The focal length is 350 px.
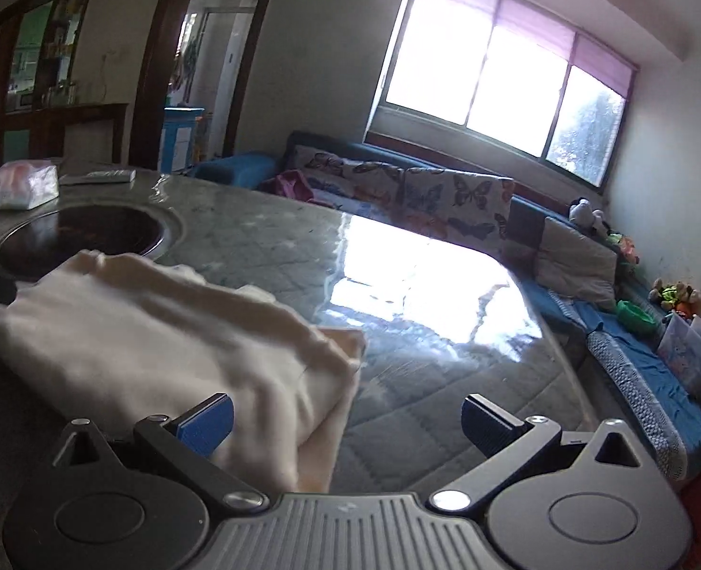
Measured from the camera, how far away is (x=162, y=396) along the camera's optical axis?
156mm

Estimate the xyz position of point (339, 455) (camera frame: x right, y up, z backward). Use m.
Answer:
(-0.006, -0.097, -0.185)

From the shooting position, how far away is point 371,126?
251.1cm

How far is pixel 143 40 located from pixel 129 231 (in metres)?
2.475

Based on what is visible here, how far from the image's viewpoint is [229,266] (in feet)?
1.164

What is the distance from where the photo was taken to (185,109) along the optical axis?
2.770 metres

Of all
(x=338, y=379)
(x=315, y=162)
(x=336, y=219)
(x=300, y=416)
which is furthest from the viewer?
(x=315, y=162)

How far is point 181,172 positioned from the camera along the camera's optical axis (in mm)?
3272

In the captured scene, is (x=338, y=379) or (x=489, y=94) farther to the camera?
(x=489, y=94)

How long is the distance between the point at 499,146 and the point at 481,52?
818 millimetres

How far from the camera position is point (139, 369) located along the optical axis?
169 millimetres

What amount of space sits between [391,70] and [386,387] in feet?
9.186

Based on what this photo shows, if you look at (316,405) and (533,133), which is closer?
(316,405)

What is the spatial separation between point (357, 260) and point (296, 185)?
1268mm

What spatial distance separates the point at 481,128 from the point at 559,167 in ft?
2.467

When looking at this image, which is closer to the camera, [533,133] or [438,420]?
[438,420]

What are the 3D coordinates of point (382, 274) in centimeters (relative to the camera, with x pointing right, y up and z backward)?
(3.9, 1.3, -43.1)

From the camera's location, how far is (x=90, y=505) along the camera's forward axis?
0.039 metres

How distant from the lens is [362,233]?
0.554 meters

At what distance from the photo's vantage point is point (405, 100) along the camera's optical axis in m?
2.521

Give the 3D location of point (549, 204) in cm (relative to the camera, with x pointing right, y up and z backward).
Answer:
(148.9, 62.5, -231.1)

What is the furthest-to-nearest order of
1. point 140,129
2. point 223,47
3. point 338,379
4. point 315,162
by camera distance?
point 223,47 → point 140,129 → point 315,162 → point 338,379

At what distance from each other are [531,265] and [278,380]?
206.3cm
